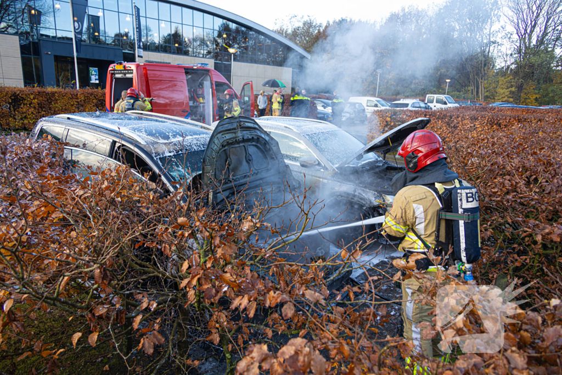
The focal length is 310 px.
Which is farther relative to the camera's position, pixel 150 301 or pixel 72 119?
pixel 72 119

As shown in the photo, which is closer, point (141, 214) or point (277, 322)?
point (277, 322)

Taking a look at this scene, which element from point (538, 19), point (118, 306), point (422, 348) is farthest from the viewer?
point (538, 19)

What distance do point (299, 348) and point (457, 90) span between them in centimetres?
4413

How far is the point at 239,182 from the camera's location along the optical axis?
375 cm

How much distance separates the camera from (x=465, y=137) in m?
7.23

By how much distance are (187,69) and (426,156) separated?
1045 centimetres

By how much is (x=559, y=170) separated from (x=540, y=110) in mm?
16104

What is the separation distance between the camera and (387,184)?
484 cm

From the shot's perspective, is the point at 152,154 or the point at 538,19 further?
the point at 538,19

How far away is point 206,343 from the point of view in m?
2.94

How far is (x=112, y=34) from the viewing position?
22.1 m

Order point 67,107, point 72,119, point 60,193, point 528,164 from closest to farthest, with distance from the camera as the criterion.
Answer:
point 60,193, point 528,164, point 72,119, point 67,107

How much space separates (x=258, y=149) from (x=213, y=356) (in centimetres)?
241

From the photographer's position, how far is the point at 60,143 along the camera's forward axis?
3.85m

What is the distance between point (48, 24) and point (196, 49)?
10.0 meters

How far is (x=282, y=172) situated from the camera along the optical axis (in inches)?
169

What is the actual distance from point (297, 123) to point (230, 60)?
24479 millimetres

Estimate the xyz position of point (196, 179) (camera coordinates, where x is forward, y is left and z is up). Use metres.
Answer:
(3.78, 1.02, 0.09)

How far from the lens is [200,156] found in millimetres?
4082

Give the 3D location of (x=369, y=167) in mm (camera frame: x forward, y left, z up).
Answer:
(5406, -1523, 351)

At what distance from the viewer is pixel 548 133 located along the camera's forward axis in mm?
6387

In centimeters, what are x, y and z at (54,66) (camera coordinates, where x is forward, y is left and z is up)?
(2058, 1493, 798)
